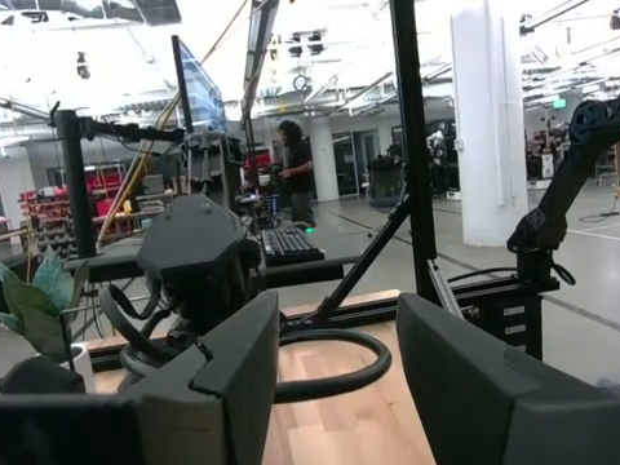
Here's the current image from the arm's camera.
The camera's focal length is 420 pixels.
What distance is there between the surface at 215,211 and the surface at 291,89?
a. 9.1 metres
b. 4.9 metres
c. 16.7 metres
b. 4.9 metres
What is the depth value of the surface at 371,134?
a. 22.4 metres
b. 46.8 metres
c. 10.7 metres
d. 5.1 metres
d. 5.1 metres
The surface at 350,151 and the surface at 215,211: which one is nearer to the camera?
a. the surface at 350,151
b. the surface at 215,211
b. the surface at 215,211
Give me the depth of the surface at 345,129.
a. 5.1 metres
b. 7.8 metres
a. 5.1 metres
